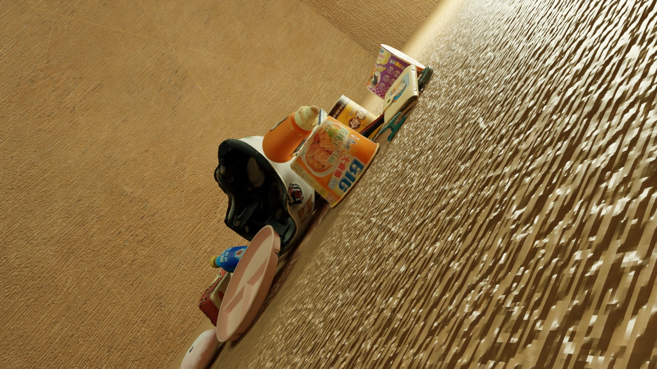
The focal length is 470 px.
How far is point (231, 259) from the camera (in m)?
1.105
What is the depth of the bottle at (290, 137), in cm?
83.5
